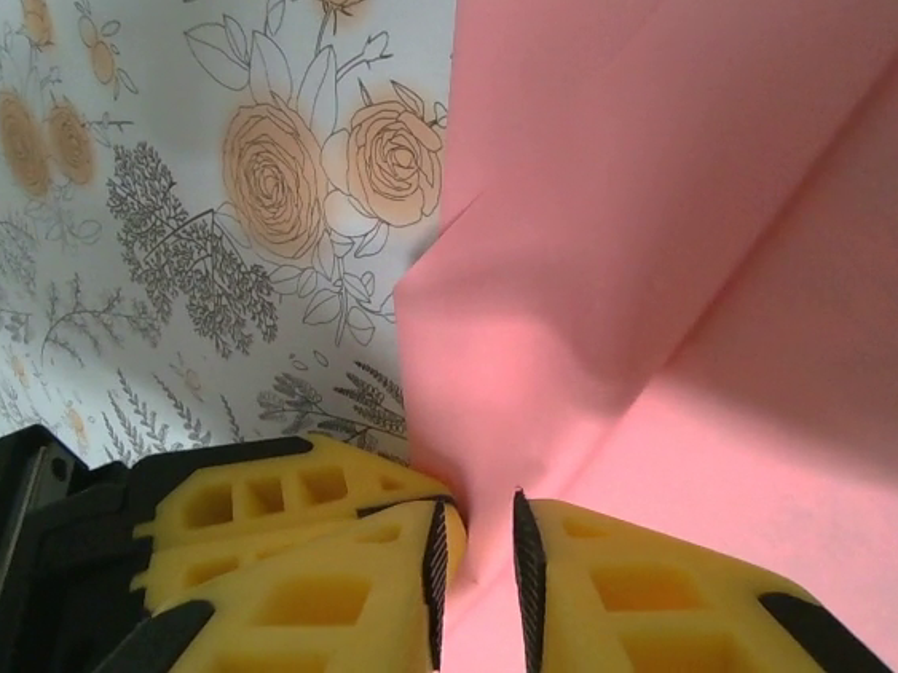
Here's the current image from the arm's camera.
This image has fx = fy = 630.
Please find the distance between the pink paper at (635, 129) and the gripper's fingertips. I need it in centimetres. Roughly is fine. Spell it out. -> Six centimetres
